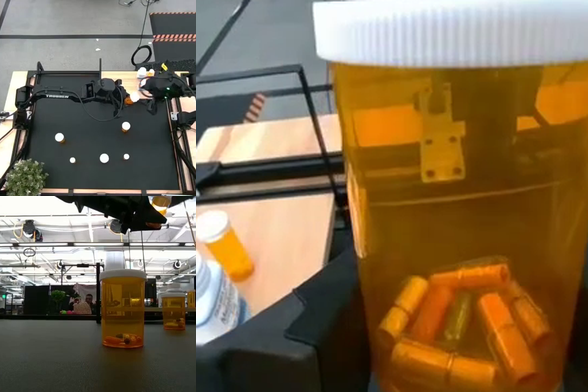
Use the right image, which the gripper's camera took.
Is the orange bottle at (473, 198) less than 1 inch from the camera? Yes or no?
no
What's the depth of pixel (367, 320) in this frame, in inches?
Roughly 3.3 inches from the viewpoint.
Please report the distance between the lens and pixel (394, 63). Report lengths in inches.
The depth is 2.4 inches.
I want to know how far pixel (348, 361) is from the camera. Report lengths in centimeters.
The camera is 7.5 centimeters from pixel (348, 361).
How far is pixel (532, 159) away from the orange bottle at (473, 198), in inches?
~0.4 inches
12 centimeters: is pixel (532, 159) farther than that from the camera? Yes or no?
no
